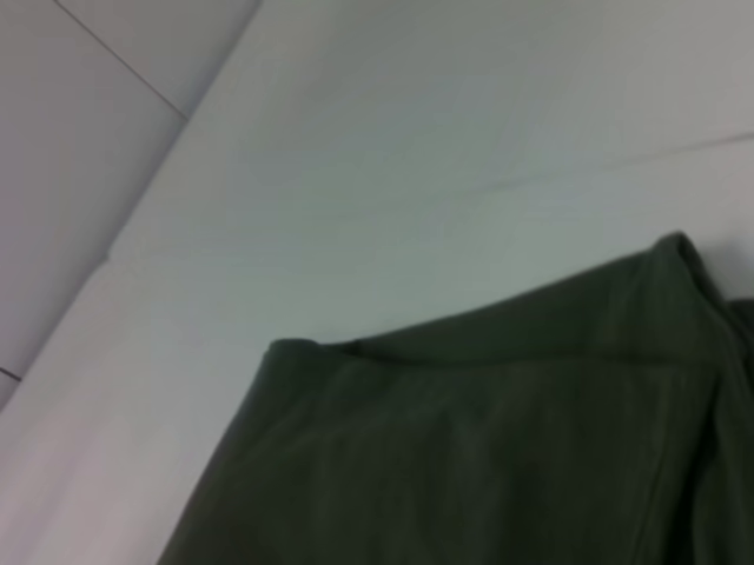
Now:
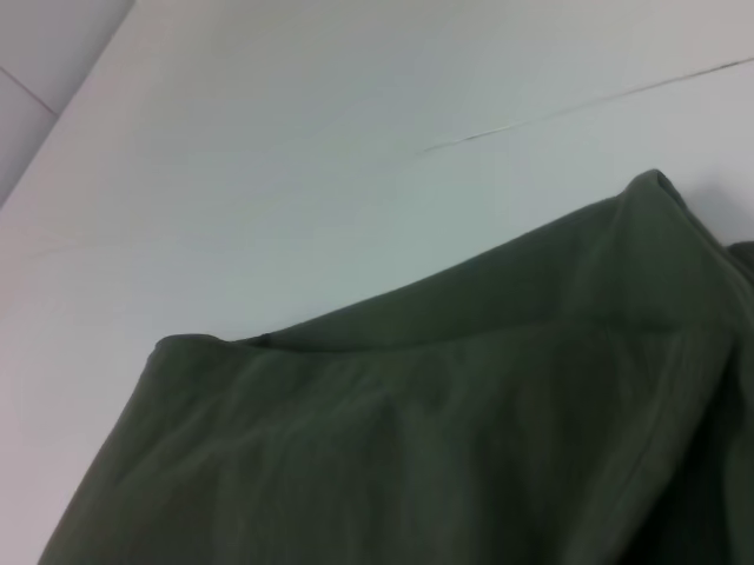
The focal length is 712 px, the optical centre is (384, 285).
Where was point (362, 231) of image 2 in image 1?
[441, 254]
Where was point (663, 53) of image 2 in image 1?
[708, 116]
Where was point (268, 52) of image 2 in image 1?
[371, 77]
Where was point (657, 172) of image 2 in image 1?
[681, 233]
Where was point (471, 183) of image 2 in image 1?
[535, 220]
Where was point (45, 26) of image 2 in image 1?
[177, 38]
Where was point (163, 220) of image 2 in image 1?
[277, 228]
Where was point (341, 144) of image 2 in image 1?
[428, 172]
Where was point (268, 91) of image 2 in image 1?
[369, 115]
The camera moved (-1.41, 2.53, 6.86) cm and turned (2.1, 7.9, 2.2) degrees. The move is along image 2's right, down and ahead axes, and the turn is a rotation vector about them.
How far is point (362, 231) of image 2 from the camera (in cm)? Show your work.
Match in image 1: (441, 254)
Lens distortion: small
Corrected for the turn = (441, 254) rotated by (-2.1, -7.9, -2.2) degrees = (342, 280)
Shift in y = 280 - 231 = 49 px
Pixels from centre = 280 - 285 = -5 px
Depth = (focal length * move down - pixels from centre * move ahead) / shift = (712 * 2.53 - (-5) * 6.86) / 49 = (1801.36 - (-34.3)) / 49 = 1835.66 / 49 = 37.5 cm
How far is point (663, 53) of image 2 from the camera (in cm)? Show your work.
Match in image 1: (708, 116)
Lens distortion: small
Corrected for the turn = (708, 116) rotated by (-2.1, -7.9, -2.2) degrees = (588, 141)
Shift in y = 141 - 53 = 88 px
Pixels from centre = 141 - 285 = -144 px
Depth = (focal length * move down - pixels from centre * move ahead) / shift = (712 * 2.53 - (-144) * 6.86) / 88 = (1801.36 - (-987.84)) / 88 = 2789.2 / 88 = 31.7 cm
